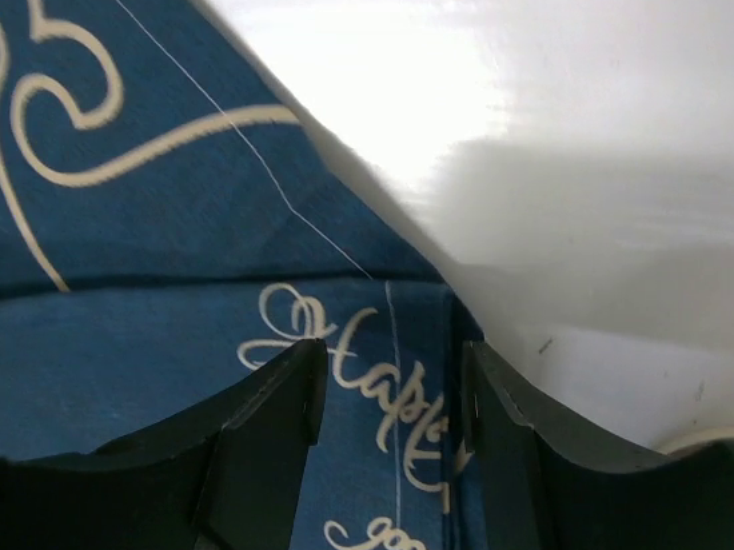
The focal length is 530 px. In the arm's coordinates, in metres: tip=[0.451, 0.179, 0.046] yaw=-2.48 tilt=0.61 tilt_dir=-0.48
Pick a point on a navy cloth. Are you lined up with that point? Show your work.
Navy cloth: pixel (134, 357)
Spot straight below the gripper: (401, 340)
Gap right in the picture ≈ -0.102 m
Gap up in the picture ≈ -0.019 m
Picture right, in the arm's axes = (cos(yaw), sin(yaw)) = (cos(-2.48), sin(-2.48)) = (-0.789, -0.614)
Picture up, in the arm's axes = (-sin(yaw), cos(yaw)) = (0.614, -0.789)
Move = gap right × picture right + gap up × picture up = -0.102 × (-0.789, -0.614) + (-0.019) × (0.614, -0.789) = (0.069, 0.078) m
Goal = tip + move = (0.451, 0.179) + (0.069, 0.078) = (0.520, 0.257) m
Distance to move = √(0.069² + 0.078²) = 0.104 m
Lined up (within 0.02 m)? 0.104 ≥ 0.02, so no
